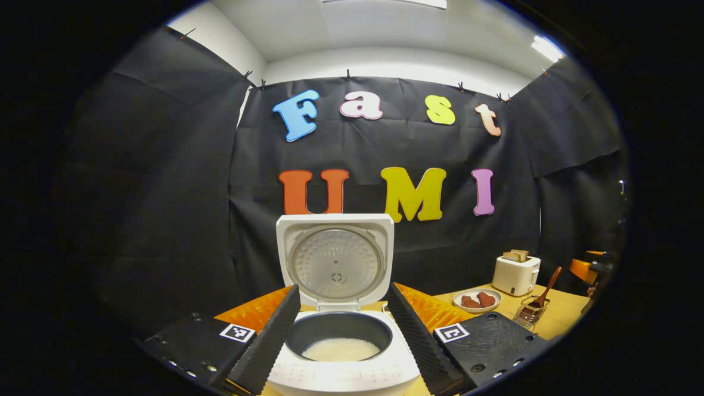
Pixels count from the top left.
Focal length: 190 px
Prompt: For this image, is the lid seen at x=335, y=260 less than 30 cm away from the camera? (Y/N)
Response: N.

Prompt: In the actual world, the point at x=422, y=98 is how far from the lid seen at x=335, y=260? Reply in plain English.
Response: 112.5 cm or so.

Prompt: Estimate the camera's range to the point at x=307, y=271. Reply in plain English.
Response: 35.5 cm or so.

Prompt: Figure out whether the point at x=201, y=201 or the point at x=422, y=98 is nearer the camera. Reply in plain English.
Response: the point at x=201, y=201

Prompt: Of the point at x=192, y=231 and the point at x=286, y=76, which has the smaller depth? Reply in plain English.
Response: The point at x=192, y=231, by the look of it.

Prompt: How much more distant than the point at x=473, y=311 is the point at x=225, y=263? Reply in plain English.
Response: I'd say 25.8 cm.

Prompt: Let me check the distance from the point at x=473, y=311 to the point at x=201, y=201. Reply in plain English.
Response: It comes to 118.5 cm.

